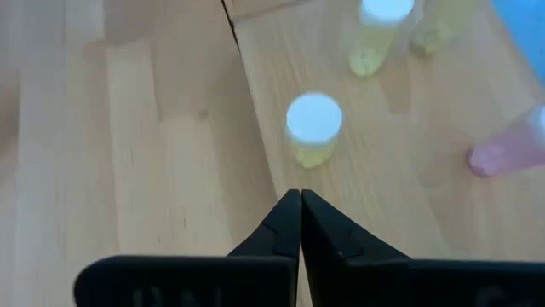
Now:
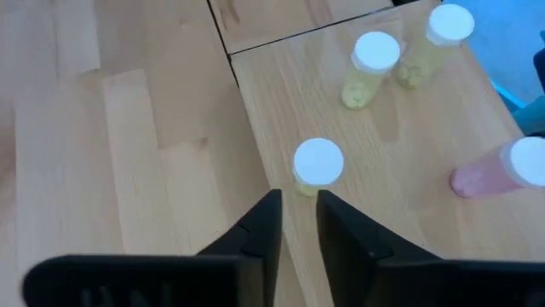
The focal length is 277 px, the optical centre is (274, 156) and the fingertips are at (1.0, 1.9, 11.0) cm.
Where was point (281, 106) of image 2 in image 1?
[283, 73]
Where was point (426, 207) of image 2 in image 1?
[438, 185]
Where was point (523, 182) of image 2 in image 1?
out of view
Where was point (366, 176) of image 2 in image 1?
[372, 149]
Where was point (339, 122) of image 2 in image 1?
[346, 92]
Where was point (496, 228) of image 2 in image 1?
[518, 211]
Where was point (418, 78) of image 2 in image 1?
[436, 44]
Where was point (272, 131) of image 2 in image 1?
[272, 99]
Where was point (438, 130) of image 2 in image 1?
[456, 102]
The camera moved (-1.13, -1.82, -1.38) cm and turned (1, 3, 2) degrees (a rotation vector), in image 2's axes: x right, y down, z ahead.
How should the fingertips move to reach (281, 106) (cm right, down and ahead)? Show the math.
In image 1: (283, 73)
Lens distortion: small
Without the rotation = (283, 73) rotated by (-1, -3, -2) degrees = (266, 78)
Shift in y = 78 - 106 = -28 px
Pixels from centre = 78 - 156 = -78 px
Depth = (focal length * move down - pixels from centre * move ahead) / shift = (277 * (-1.82) - (-78) * (-1.38)) / (-28) = (-504.14 - 107.64) / (-28) = -611.78 / (-28) = 21.8 cm
Right of the camera = (x - centre x) * depth / focal length = (281 - 274) * 21.8 / 277 = 0.6 cm
Down from the camera = (y - centre y) * depth / focal length = (106 - 156) * 21.8 / 277 = -3.9 cm
Offset = (right, down, depth) - fingertips = (0.6, -3.9, 21.8) - (1.0, 1.9, 11.0) = (-0.4, -5.8, 10.8) cm
Would closing now pinch that exact spot? no
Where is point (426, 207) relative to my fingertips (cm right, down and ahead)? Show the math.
In image 1: (438, 185)
Lens distortion: small
Without the rotation = (438, 185) rotated by (-1, -3, -2) degrees = (420, 184)
Shift in y = 184 - 207 = -23 px
Pixels from centre = 184 - 156 = 28 px
Depth = (focal length * move down - pixels from centre * move ahead) / shift = (277 * (-1.82) - 28 * (-1.38)) / (-23) = (-504.14 - (-38.64)) / (-23) = -465.5 / (-23) = 20.2 cm
Right of the camera = (x - centre x) * depth / focal length = (426 - 274) * 20.2 / 277 = 11.1 cm
Down from the camera = (y - centre y) * depth / focal length = (207 - 156) * 20.2 / 277 = 3.7 cm
Offset = (right, down, depth) - fingertips = (11.1, 3.7, 20.2) - (1.0, 1.9, 11.0) = (10.1, 1.8, 9.2) cm
Would closing now pinch that exact spot? no
